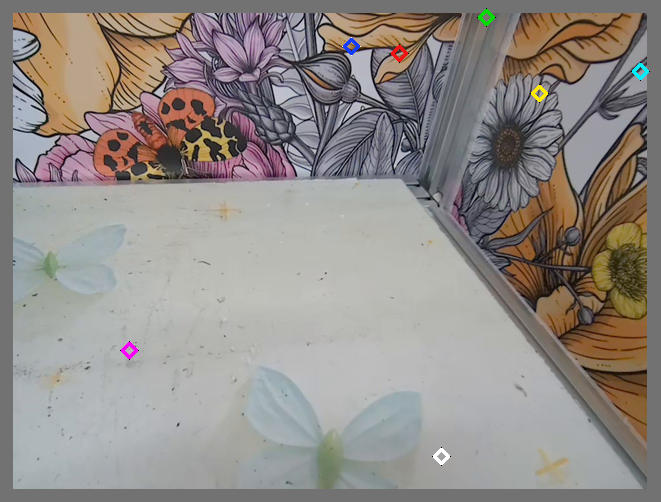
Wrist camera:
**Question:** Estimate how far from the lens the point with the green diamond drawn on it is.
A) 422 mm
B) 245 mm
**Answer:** A

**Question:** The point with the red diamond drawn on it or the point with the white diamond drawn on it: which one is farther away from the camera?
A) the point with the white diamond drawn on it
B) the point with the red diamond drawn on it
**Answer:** B

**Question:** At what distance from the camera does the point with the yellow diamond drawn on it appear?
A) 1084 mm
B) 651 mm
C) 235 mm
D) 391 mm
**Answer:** D

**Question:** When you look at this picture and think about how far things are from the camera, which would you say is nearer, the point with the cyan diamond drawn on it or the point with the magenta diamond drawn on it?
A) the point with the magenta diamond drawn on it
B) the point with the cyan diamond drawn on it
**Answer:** A

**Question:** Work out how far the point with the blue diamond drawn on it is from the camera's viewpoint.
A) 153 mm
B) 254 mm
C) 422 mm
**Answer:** C

